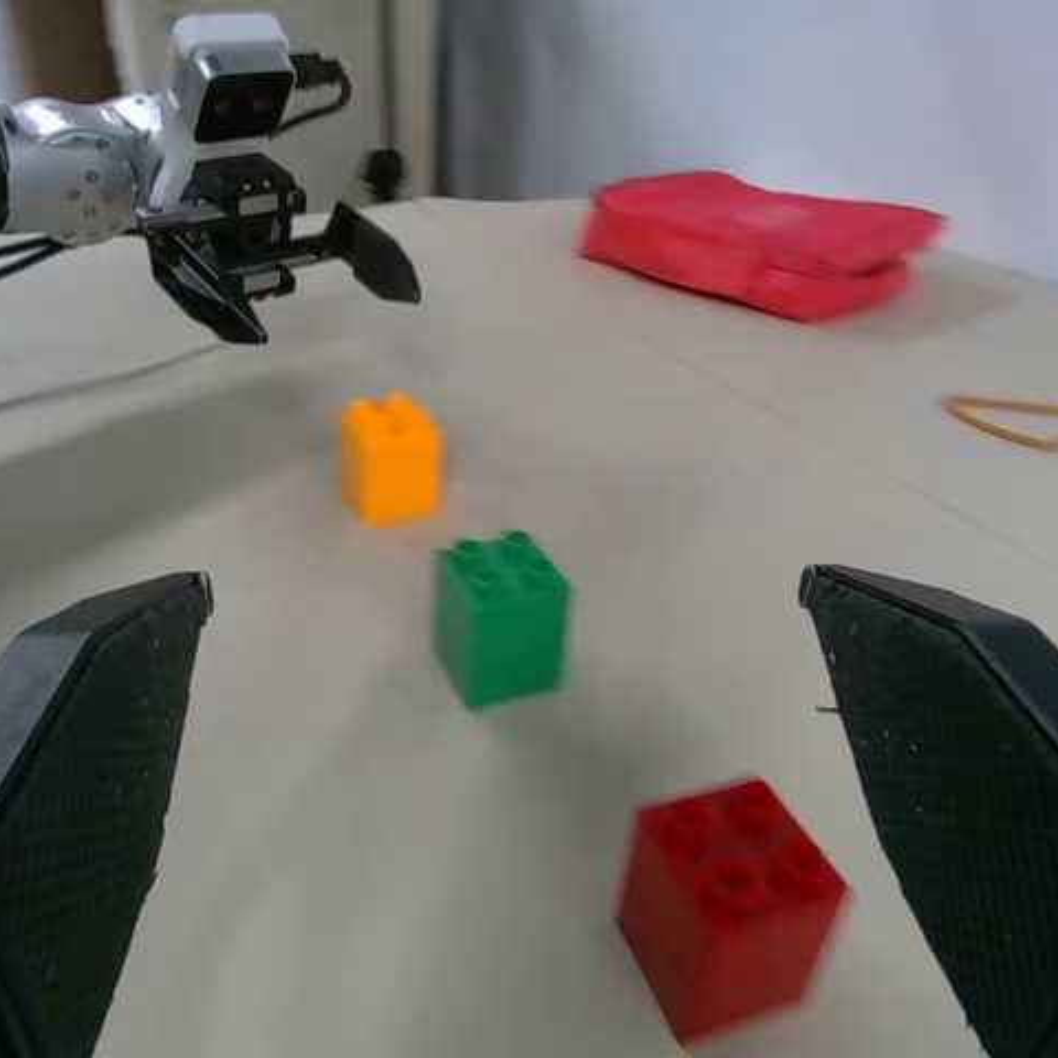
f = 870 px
> Once the picture is given a quarter turn to the left, is the studded red cube at (730, 902) positioned higher or lower than the green cube at (499, 594)?
(a) higher
(b) lower
a
> Suppose the camera faces due south. Is the studded red cube at (730, 902) on the east or west side of the green cube at (499, 594)?
(a) west
(b) east
a
> If this photo were rotated 180 degrees, which would then sit nearer the top edge, the green cube at (499, 594) or the studded red cube at (730, 902)?
(a) the green cube
(b) the studded red cube
b
> If the screen darkens row by row starting at the top, which of the studded red cube at (730, 902) or the yellow-orange cube at (391, 441) goes dark first?
(a) the yellow-orange cube
(b) the studded red cube
a
> A robot reported the studded red cube at (730, 902) as the more distant object compared with the green cube at (499, 594). Was that report accurate?
(a) yes
(b) no
b
> For which would a laser rangefinder at the camera measure a shorter light flight time: the green cube at (499, 594) or the studded red cube at (730, 902)?
(a) the green cube
(b) the studded red cube
b
